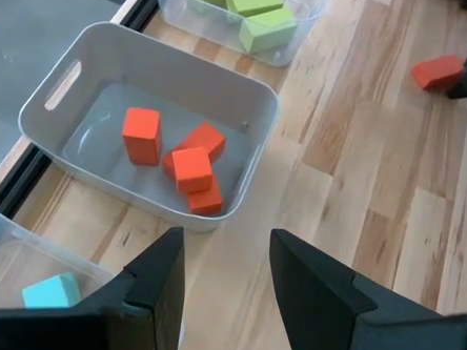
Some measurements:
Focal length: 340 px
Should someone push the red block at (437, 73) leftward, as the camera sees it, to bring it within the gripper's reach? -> yes
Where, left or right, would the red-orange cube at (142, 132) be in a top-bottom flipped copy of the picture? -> left
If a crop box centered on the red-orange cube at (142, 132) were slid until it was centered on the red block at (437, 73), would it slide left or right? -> right
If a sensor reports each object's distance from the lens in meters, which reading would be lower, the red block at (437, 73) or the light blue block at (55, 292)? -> the light blue block
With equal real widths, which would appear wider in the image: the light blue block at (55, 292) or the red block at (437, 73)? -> the light blue block
